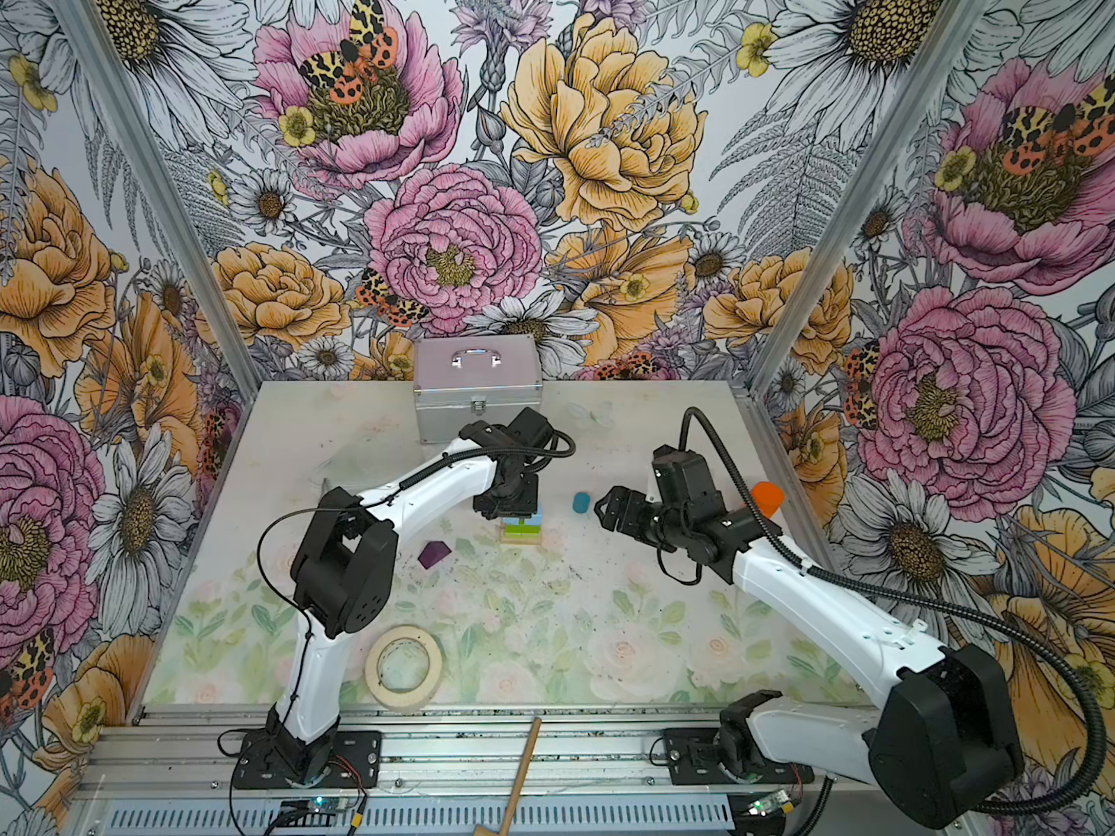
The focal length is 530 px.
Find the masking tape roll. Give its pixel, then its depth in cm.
(390, 698), 77.7 cm
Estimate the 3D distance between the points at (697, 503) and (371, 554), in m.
0.40
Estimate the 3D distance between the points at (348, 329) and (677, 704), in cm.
93.2
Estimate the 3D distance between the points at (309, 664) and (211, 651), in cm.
37.6
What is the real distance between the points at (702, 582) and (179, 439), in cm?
90.4
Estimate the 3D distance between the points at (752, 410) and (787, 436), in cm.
9.3
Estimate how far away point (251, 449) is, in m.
1.11
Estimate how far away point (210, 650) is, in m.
0.85
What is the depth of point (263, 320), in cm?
112.2
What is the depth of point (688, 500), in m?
0.65
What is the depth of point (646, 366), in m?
1.25
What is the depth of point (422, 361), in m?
1.05
